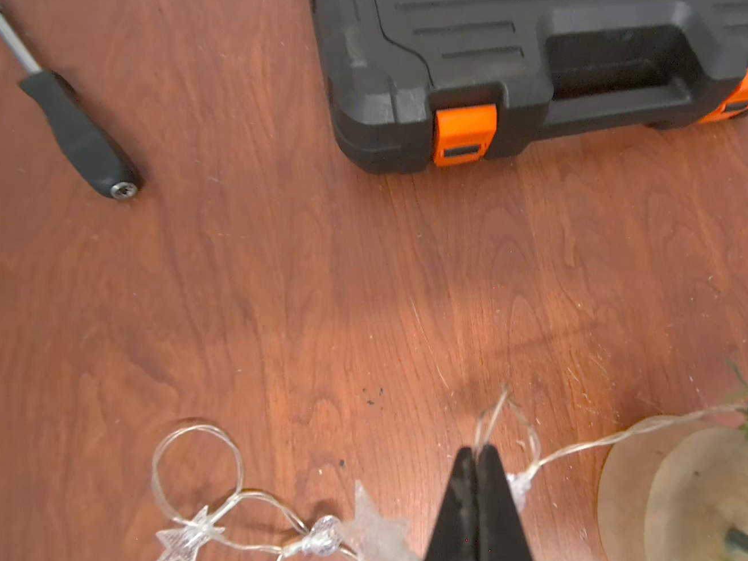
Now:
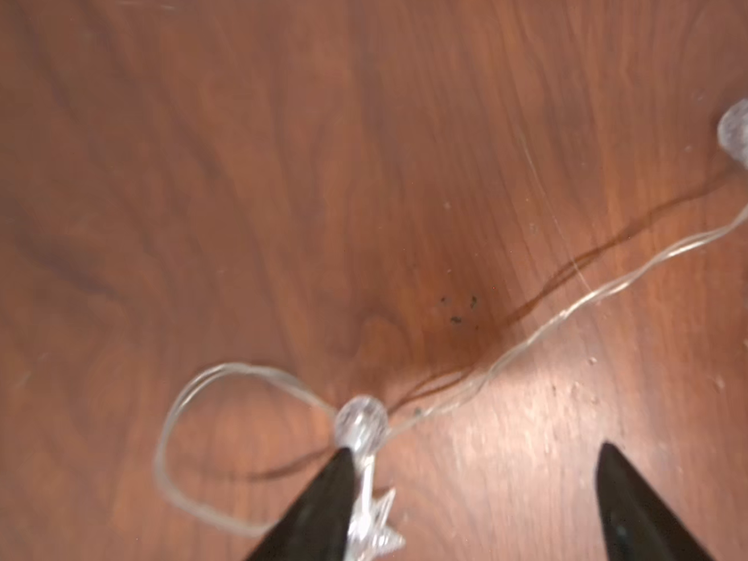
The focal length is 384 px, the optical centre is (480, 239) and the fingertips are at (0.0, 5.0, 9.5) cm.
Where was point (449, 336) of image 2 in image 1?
[366, 413]
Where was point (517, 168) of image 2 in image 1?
[409, 317]
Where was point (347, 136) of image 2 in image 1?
[322, 300]
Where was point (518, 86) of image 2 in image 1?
[412, 277]
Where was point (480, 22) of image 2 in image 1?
[395, 249]
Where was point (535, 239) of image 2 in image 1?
[418, 356]
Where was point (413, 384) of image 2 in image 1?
[340, 443]
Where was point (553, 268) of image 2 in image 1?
[426, 373]
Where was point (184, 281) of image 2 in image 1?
[216, 375]
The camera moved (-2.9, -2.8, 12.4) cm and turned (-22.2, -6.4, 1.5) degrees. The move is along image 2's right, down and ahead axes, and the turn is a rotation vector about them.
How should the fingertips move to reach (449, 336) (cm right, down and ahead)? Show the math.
Match in image 1: (366, 413)
Lens distortion: small, but non-square pixels can throw off triangulation
Estimated depth ≈ 13.0 cm
Right of the camera ≈ -1.0 cm
Down from the camera ≈ 3.1 cm
Offset = (right, down, depth) − fingertips = (-1.0, 3.1, 13.0) − (0.0, 5.0, 9.5) = (-1.0, -1.9, 3.5) cm
Between the fingers? no
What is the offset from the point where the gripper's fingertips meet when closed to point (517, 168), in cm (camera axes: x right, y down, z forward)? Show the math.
Match in image 1: (409, 317)
Lens distortion: small
Corrected for the turn = (409, 317) rotated by (22.2, 6.4, -1.5) degrees = (453, 167)
Parallax in x = 453 − 517 = -64 px
Pixels from centre = 453 − 480 = -27 px
Depth = (focal length × move right − pixels from centre × move ahead) / parallax = (384 × (-2.9) − (-27) × 12.4) / (-64) = (-1113.6 − (-334.8)) / (-64) = -778.8 / (-64) = 12.2 cm
Right of the camera = (x − centre x) × depth / focal length = (517 − 480) × 12.2 / 384 = 1.2 cm
Down from the camera = (y − centre y) × depth / focal length = (168 − 239) × 12.2 / 384 = -2.3 cm
Offset = (right, down, depth) − fingertips = (1.2, -2.3, 12.2) − (0.0, 5.0, 9.5) = (1.2, -7.3, 2.7) cm
Between the fingers? no
